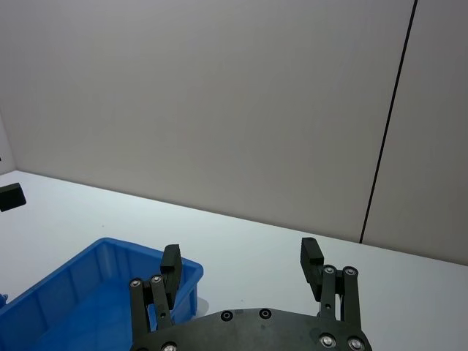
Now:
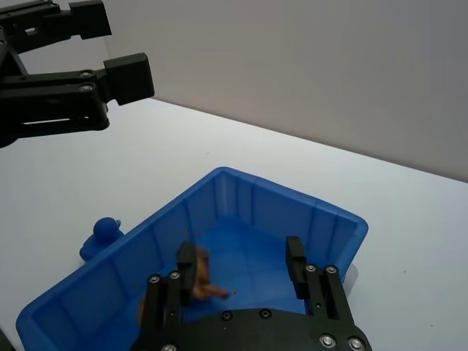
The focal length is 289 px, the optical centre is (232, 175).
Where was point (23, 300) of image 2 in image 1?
out of view
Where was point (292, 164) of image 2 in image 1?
[172, 229]
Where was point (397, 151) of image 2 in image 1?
[250, 210]
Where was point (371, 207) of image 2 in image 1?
[226, 256]
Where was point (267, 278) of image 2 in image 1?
hidden
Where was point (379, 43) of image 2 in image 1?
[222, 138]
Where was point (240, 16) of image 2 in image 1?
[125, 116]
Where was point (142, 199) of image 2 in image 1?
[34, 275]
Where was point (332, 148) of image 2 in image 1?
[205, 212]
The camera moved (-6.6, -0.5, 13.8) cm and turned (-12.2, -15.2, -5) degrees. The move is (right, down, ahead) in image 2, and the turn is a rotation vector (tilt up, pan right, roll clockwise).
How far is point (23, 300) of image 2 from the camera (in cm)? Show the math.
Match in image 1: out of view, so can't triangulate
Depth ≈ 30.3 cm
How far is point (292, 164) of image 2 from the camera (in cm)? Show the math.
Match in image 1: (172, 229)
Lens distortion: small
Without the rotation = (172, 229) rotated by (12.2, 15.2, 5) degrees = (248, 164)
Shift in x = 248 - 292 = -44 px
Pixels from centre = 248 - 232 = 16 px
Depth = (focal length × move right - pixels from centre × move ahead) / shift = (289 × (-6.6) - 16 × 13.8) / (-44) = (-1907.4 - 220.8) / (-44) = -2128.2 / (-44) = 48.4 cm
